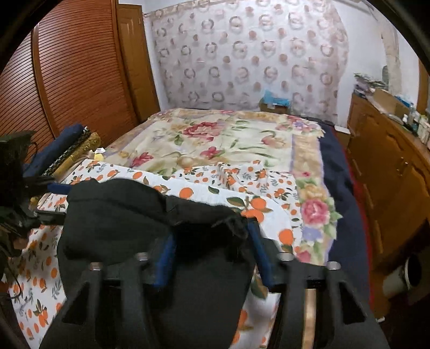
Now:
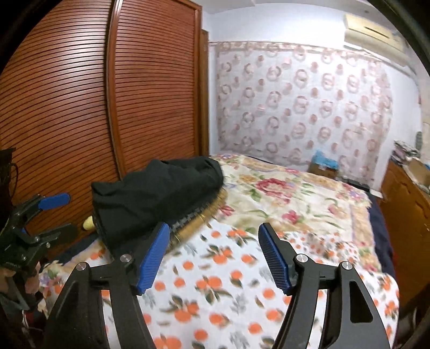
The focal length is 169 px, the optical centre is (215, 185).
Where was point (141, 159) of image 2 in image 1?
hidden
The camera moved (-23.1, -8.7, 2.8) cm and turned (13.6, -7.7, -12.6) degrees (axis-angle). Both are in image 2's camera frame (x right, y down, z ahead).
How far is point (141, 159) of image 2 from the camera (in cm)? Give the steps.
Match in image 1: hidden, so can't triangulate
Depth by eye ≈ 113.9 cm
